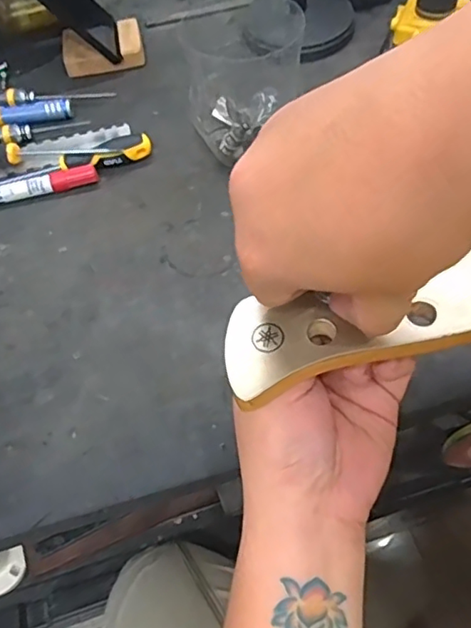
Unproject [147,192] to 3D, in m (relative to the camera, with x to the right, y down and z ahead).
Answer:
(-0.075, -0.103, 0.479)

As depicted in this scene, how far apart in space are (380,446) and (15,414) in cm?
23.5

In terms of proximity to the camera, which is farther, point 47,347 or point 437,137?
point 47,347

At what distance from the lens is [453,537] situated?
1014 millimetres

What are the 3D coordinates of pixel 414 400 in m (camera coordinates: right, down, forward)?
(0.122, 0.059, 0.392)

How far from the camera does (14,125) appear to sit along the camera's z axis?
1.678ft

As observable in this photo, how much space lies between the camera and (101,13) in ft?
1.859

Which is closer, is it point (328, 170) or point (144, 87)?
point (328, 170)

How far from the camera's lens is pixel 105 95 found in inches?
21.38

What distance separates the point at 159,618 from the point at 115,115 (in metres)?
0.469

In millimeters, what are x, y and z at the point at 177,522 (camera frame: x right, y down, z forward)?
(-74, 262, 718)

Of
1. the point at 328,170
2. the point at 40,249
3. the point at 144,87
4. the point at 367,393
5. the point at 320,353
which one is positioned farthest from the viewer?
the point at 144,87

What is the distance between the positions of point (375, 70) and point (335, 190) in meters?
0.043

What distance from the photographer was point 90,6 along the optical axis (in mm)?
554

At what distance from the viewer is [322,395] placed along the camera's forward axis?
1.033 feet

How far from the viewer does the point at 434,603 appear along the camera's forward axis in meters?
0.975

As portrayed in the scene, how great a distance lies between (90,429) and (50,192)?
0.217 m

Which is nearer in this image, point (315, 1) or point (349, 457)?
point (349, 457)

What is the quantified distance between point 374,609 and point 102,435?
0.802 metres

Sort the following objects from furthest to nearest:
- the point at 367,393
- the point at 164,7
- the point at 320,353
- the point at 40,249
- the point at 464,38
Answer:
the point at 164,7 > the point at 40,249 > the point at 367,393 > the point at 320,353 > the point at 464,38

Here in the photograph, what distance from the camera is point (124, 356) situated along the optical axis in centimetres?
39.4

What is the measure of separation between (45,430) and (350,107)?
11.04 inches

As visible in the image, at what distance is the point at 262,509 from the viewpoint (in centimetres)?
30.7
